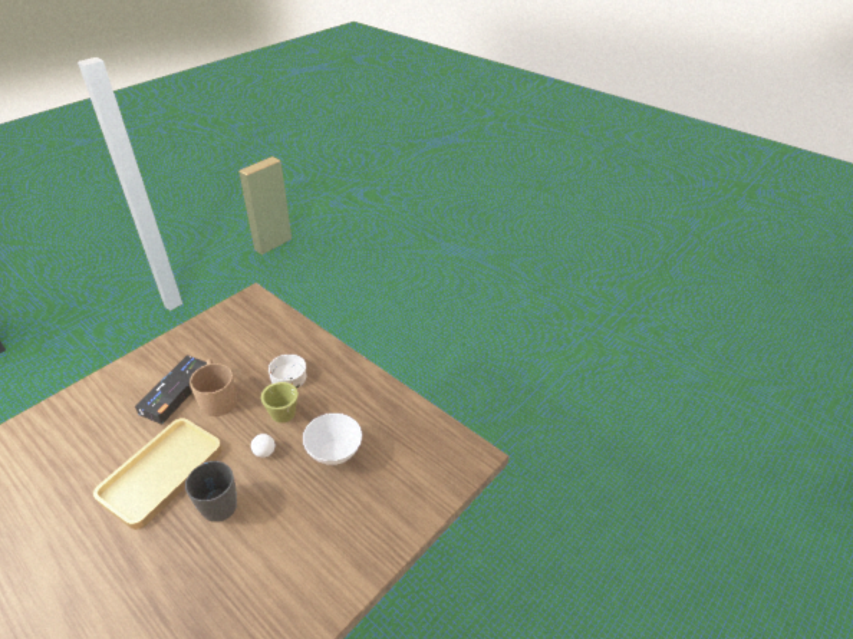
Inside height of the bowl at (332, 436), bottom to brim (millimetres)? Around 50mm
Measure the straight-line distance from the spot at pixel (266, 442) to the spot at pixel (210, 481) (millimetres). Around 118mm
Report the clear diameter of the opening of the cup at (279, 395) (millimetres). Around 62mm
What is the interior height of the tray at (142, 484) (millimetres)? Around 16mm
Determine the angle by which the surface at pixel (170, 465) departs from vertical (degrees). Around 90°
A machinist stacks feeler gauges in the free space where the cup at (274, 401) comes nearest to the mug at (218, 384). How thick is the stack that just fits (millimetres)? Around 63mm
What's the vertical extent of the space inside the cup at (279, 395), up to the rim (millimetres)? Around 52mm
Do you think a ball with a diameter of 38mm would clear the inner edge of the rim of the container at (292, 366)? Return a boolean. True
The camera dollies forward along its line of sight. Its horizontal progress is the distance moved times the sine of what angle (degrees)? Around 49°
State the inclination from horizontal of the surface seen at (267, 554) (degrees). Around 0°
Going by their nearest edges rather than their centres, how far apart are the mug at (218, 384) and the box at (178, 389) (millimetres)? Around 12mm
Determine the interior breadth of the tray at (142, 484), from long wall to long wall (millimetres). Around 107mm
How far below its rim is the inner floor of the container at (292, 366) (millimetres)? Around 27mm
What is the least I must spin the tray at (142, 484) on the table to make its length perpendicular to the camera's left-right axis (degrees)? Around 29°
